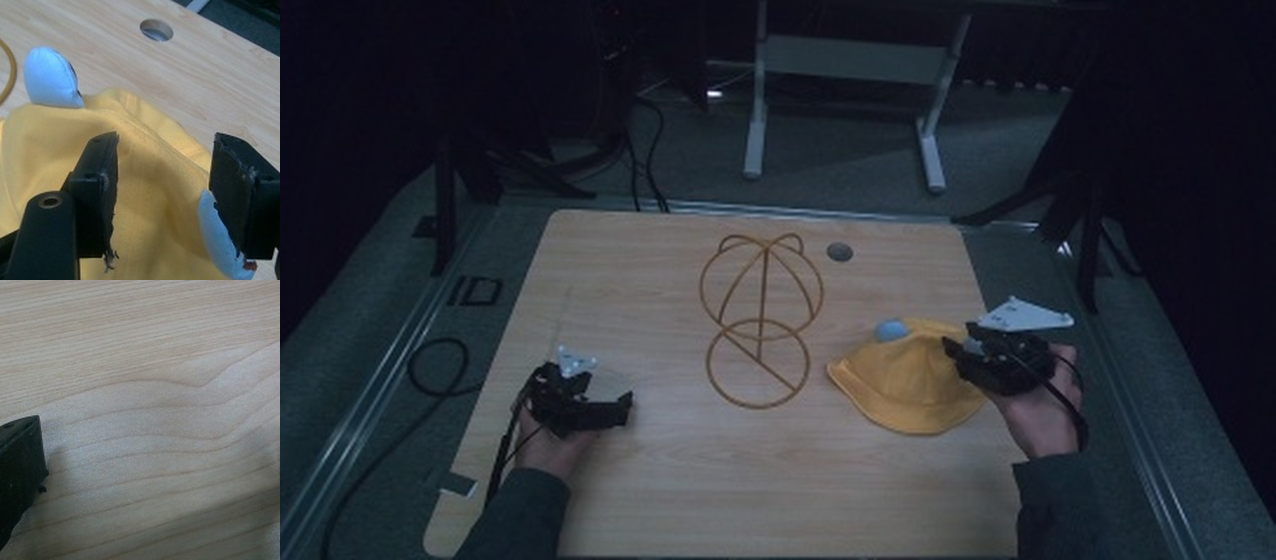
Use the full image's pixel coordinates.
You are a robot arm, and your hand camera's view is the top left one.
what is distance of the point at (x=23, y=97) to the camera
29.9 cm.

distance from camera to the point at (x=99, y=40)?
37.1 cm.

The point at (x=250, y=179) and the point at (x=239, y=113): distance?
29.8 cm.

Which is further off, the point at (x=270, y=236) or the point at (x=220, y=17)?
The point at (x=220, y=17).

